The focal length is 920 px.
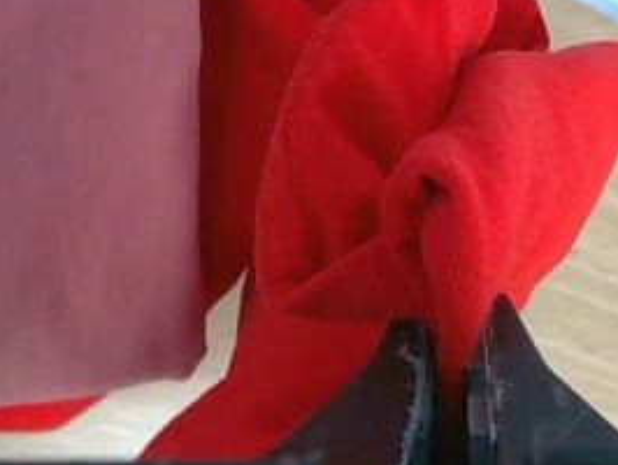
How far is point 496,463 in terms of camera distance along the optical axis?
76mm

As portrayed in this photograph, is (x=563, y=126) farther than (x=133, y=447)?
No

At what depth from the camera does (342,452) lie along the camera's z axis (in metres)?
0.08

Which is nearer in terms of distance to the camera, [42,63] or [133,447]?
[42,63]

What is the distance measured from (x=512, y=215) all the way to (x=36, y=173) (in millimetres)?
211

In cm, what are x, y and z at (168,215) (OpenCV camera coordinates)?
(-4.5, -0.6, 31.7)

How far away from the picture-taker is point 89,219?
31.3 cm

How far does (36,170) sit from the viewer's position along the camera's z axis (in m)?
0.30

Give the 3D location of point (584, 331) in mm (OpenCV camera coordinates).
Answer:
(167, 61, 540)

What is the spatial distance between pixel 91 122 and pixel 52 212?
0.111 feet

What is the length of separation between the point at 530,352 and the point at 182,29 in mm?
205

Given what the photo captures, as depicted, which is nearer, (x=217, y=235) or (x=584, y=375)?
(x=217, y=235)

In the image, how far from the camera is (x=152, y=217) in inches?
12.46

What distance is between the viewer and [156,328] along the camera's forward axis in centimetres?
33.8

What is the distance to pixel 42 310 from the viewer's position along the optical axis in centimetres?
32.6

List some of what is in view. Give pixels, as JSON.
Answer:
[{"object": "red cloth", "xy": [433, 122]}]

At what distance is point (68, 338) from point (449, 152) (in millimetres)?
237

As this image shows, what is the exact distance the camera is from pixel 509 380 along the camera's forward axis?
98 mm
